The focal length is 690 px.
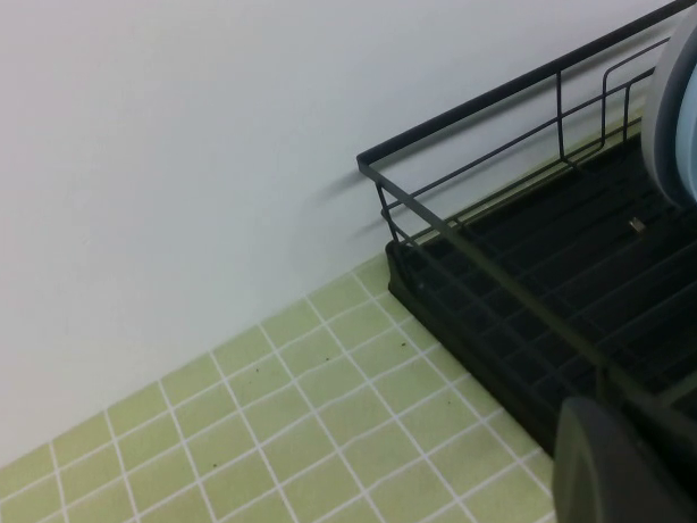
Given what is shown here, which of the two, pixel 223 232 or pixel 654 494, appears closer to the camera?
pixel 654 494

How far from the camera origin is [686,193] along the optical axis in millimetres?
513

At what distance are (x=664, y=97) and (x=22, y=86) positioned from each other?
40.4 centimetres

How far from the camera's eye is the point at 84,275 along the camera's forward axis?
19.23 inches

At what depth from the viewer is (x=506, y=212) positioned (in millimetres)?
642

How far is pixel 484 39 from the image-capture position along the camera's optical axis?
543mm

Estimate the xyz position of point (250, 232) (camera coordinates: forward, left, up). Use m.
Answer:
(0.539, 0.077, 0.023)

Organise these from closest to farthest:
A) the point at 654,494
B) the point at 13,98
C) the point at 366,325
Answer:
1. the point at 654,494
2. the point at 13,98
3. the point at 366,325

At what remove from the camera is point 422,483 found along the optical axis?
45.7 centimetres

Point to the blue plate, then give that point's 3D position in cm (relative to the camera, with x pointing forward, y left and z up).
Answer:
[685, 116], at (46.7, -22.3, 9.6)

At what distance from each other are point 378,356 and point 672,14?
395mm

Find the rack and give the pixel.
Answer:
(492,275)

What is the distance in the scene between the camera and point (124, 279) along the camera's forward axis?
1.660 ft

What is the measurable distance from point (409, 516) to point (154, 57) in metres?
0.33

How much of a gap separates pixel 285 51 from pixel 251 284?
7.64 inches

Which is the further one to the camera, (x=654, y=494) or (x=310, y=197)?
(x=310, y=197)

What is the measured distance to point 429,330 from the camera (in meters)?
0.56

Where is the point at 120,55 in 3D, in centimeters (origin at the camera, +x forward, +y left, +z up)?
(42.0, 13.7, 12.4)

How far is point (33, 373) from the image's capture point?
1.672ft
